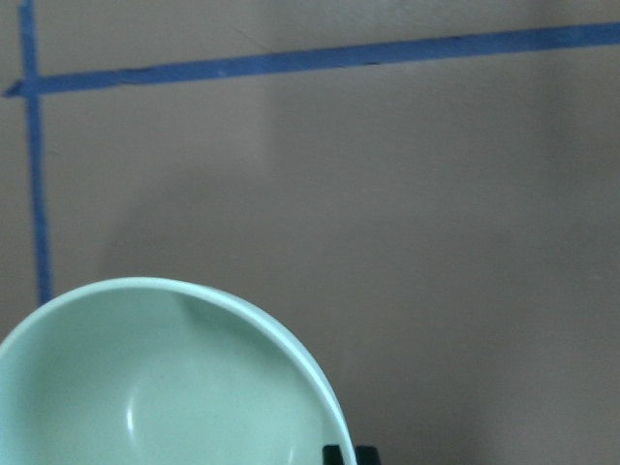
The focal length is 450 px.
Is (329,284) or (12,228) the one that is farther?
(12,228)

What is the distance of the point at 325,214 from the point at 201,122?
0.082m

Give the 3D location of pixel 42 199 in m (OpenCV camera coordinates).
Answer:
(-0.154, -0.018, 0.256)

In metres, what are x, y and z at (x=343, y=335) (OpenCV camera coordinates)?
(0.016, 0.054, 0.230)

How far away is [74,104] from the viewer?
249 mm

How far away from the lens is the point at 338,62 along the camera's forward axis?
0.223 metres

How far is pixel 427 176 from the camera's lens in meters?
0.219

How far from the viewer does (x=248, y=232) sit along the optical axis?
0.235 metres

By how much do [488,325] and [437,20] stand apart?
149 millimetres

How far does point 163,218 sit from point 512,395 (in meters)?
0.200

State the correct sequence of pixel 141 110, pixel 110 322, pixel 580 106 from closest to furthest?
pixel 110 322
pixel 580 106
pixel 141 110

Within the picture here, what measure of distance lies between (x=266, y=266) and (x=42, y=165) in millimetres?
143

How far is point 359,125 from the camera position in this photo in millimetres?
223

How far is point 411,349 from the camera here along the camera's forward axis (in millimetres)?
224

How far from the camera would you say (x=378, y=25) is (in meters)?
0.219

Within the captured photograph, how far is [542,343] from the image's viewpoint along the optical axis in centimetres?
21.4

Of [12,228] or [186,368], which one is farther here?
[12,228]

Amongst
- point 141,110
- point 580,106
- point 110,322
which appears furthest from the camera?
point 141,110

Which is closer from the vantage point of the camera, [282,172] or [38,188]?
[282,172]

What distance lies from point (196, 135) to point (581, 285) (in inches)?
8.05

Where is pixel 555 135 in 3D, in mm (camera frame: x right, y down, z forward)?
(114, -45, 208)

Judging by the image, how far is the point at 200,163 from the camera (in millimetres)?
238

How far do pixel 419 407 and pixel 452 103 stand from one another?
15.1cm
